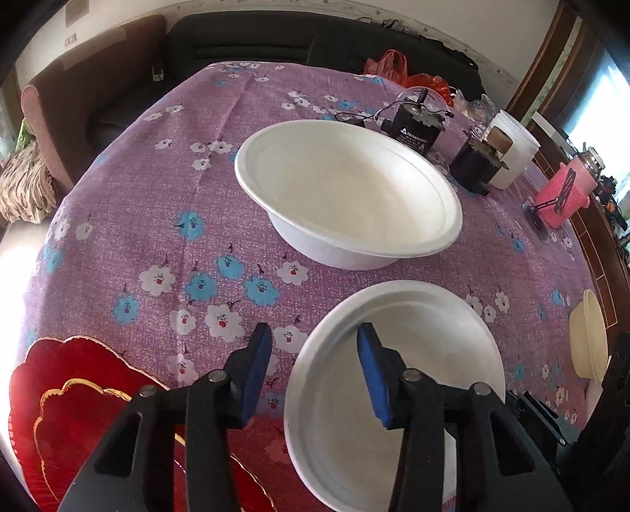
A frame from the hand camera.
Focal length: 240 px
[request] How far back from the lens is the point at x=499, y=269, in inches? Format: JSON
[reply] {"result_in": 8.0}
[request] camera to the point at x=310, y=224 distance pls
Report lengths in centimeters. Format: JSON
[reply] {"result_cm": 10.0}
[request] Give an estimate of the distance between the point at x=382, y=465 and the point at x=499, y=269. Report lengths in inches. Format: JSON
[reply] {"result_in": 8.6}
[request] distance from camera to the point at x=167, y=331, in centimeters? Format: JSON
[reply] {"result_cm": 12.6}
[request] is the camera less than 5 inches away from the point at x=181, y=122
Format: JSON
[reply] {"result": false}
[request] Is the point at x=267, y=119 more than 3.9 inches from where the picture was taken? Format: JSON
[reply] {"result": true}
